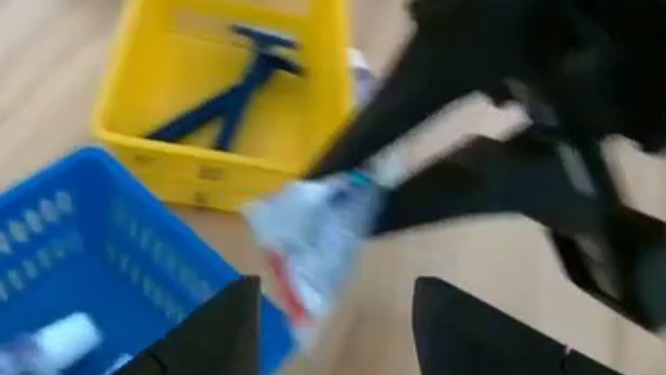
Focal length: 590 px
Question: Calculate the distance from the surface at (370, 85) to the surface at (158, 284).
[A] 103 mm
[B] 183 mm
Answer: B

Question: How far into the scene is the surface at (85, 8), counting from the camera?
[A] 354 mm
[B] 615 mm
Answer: A

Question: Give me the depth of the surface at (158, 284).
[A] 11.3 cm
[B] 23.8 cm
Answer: B

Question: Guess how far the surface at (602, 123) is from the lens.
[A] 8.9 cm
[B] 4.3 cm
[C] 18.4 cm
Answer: C

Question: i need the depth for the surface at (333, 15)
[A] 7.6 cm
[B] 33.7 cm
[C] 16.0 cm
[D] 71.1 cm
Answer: B

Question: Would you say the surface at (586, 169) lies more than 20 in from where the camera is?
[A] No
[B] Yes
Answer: A

